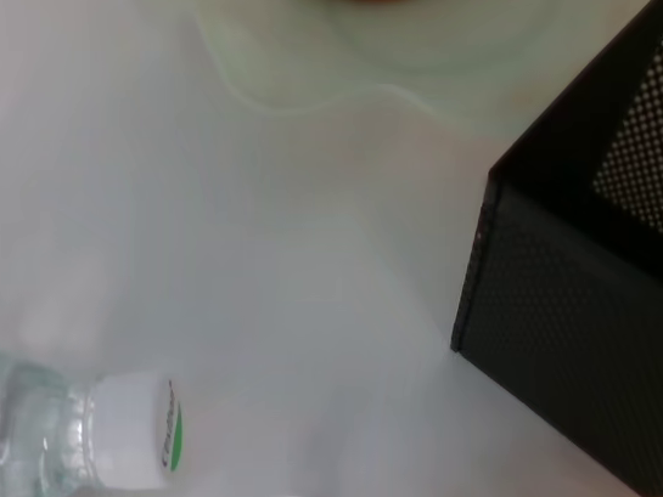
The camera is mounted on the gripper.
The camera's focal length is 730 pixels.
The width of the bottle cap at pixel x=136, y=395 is 3.0 cm.
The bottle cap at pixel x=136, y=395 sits 23.8 cm from the camera.
